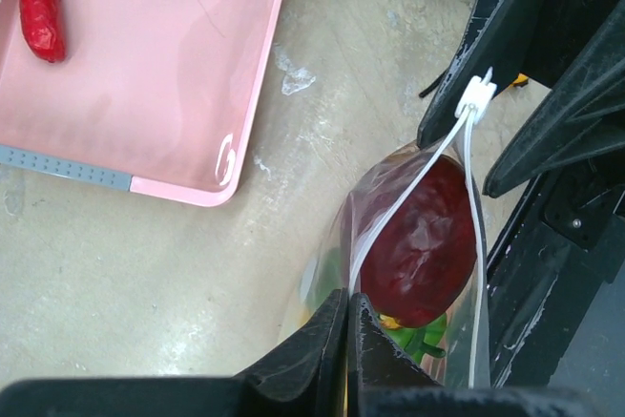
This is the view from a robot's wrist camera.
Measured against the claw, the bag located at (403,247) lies right.
